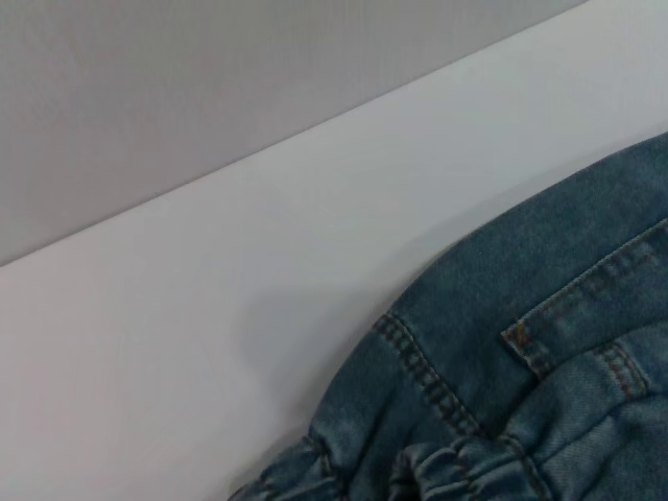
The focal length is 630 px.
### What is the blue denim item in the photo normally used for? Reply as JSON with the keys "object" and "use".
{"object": "denim garment", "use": "being worn as clothing"}

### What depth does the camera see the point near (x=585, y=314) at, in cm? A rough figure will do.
26 cm

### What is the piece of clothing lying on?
The clothing is lying on a smooth white surface.

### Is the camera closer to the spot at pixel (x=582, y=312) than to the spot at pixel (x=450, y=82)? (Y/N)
Y

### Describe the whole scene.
A blue denim garment with visible stitched seams lies partly bunched up on the right and lower part of the view. It rests on a plain white surface, and a pale grey area runs across the upper left.

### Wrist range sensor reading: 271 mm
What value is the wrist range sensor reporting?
The wrist range sensor is reporting 271 mm.

